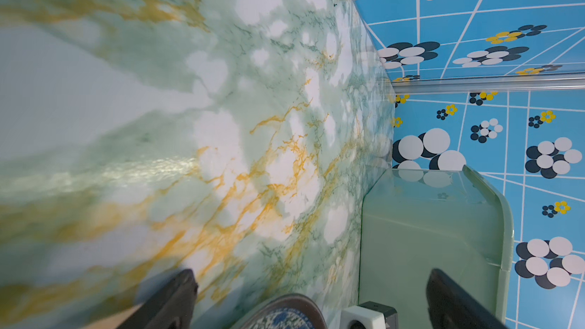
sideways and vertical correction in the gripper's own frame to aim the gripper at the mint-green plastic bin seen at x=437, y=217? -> 18.7 cm to the right and 15.3 cm down
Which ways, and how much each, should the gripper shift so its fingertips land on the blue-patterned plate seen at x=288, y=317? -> 1.2 cm to the left, 6.6 cm down and 2.5 cm forward
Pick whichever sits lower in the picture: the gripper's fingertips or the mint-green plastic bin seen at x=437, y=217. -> the gripper's fingertips
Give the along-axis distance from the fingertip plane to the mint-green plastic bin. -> 20.0 cm
